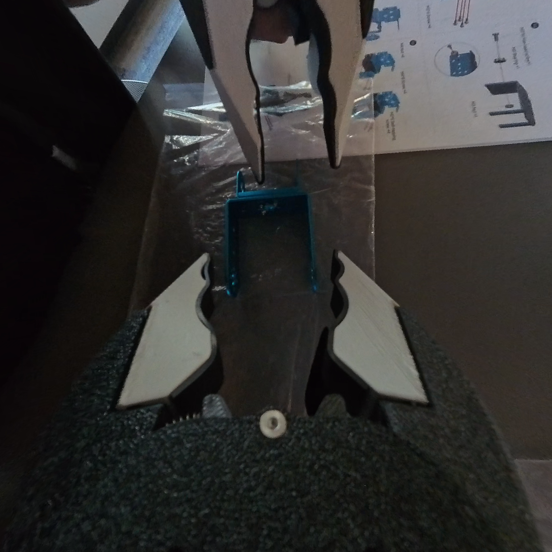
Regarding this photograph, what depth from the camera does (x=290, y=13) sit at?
13.4 cm

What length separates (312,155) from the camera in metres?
0.184

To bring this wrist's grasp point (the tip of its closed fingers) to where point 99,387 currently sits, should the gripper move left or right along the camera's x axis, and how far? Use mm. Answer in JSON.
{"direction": "left", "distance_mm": 47}

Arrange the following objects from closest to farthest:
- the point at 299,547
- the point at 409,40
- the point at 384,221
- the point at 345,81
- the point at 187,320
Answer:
1. the point at 299,547
2. the point at 187,320
3. the point at 345,81
4. the point at 384,221
5. the point at 409,40

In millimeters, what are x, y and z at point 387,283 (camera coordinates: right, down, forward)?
(76, 5, 157)

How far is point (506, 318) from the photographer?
145 mm

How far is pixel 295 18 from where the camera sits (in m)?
0.133

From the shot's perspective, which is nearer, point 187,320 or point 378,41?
point 187,320

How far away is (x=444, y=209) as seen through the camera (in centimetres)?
16.3

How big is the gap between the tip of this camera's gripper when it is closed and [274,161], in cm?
8.4

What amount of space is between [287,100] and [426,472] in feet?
0.793

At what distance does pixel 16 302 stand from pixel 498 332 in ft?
1.032

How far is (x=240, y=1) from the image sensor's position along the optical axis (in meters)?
0.113

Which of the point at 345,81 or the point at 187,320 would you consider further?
the point at 345,81

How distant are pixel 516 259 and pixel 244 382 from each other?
0.642 ft

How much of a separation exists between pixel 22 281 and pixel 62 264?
0.030 meters

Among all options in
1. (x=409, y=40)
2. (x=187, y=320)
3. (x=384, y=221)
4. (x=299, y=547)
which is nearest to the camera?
(x=299, y=547)

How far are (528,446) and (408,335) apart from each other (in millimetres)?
133

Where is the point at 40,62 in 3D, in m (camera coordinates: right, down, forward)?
(-0.151, -0.137, 0.148)

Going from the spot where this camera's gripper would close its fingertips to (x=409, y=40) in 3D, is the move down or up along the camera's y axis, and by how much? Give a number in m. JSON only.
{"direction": "up", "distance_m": 0.183}

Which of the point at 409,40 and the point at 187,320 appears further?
the point at 409,40

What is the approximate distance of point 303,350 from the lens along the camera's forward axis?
0.506ft

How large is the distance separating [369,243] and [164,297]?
0.445 feet

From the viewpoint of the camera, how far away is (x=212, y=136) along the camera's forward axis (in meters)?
0.198

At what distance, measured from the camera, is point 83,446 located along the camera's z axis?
51mm

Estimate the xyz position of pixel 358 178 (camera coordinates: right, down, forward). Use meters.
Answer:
(0.062, -0.074, 0.176)

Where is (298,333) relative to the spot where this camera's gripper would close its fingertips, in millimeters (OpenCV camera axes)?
(16, 54, 5)
